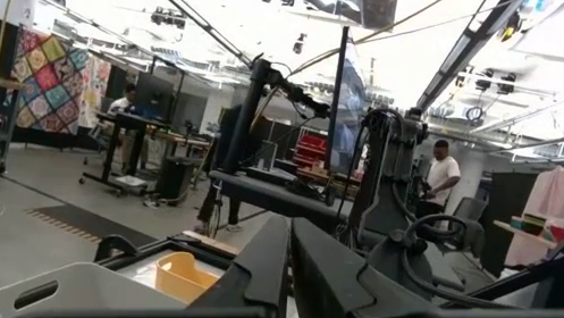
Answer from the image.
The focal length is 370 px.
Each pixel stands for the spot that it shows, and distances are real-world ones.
From the spot at (x=170, y=166) to the spot at (x=119, y=125) it is 0.81m.
From the lens, the spot at (x=187, y=217) is about 4.13m away.
From the viewpoint of this photo, the spot at (x=392, y=151) is 0.52m away.
The spot at (x=48, y=169) appears at a camera distance of 4.39m.
